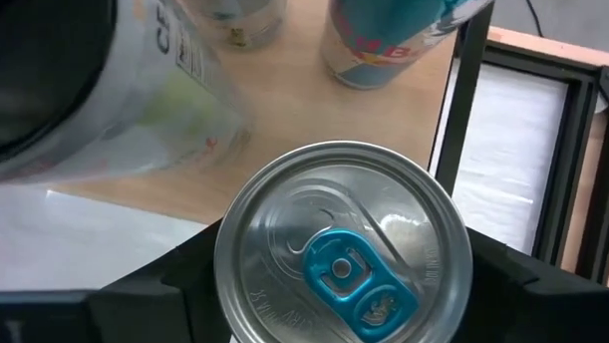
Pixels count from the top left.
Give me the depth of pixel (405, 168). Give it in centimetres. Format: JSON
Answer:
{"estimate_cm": 7.4}
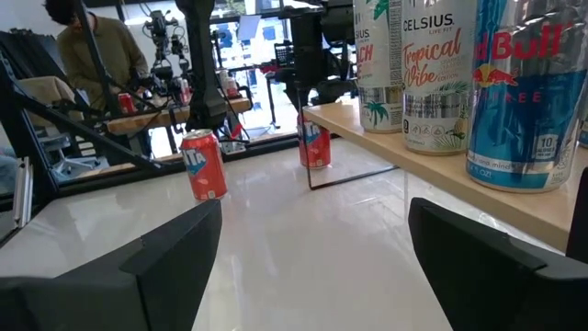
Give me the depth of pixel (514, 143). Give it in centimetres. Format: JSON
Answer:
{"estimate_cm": 16.1}
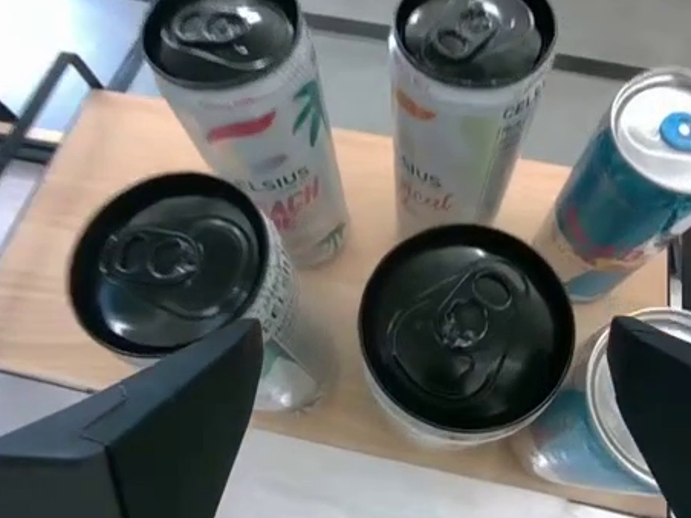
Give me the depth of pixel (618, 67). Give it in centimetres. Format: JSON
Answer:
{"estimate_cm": 153.7}
